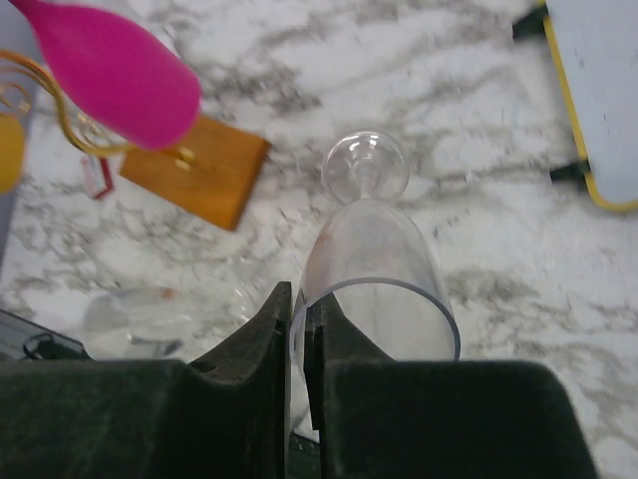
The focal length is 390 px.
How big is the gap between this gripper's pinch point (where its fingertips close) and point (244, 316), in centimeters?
34.7

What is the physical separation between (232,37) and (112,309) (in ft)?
1.367

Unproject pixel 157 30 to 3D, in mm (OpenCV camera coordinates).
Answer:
(-244, -313, 578)

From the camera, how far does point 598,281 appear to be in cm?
34.4

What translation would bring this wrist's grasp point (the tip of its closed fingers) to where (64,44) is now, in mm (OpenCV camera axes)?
(-154, -141, 93)

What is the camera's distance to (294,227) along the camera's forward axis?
46.2cm

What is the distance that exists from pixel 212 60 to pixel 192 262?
276mm

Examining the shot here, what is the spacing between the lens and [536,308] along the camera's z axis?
14.19 inches

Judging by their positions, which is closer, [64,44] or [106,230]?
[64,44]

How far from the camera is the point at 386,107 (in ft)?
1.419

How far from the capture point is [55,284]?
61.4 cm

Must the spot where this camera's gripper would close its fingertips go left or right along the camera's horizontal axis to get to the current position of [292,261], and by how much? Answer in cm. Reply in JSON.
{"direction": "left", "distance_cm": 2.6}

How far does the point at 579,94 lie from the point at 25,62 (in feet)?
1.519

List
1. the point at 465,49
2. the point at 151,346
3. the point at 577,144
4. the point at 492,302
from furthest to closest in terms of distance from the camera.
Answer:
the point at 151,346 > the point at 465,49 > the point at 492,302 > the point at 577,144

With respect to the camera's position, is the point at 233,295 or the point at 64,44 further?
the point at 233,295

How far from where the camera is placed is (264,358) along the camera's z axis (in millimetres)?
78

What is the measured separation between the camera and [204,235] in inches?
20.12

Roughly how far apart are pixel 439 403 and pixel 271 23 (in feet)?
1.829

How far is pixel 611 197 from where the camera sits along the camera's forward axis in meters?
0.320

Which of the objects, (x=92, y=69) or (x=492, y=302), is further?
(x=492, y=302)

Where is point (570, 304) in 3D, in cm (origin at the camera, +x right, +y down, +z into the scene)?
(22.5, 5.7, 35.0)

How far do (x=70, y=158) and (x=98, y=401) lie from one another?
0.723 m

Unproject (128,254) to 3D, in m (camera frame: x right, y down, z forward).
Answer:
(-0.276, 0.019, 0.560)

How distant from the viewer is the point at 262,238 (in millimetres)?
477

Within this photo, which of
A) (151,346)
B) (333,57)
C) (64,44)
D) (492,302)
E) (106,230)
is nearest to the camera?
(64,44)

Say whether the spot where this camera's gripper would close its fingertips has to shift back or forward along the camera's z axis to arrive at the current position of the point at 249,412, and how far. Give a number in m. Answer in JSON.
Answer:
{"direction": "back", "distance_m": 0.100}

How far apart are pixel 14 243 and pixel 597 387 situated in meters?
0.840
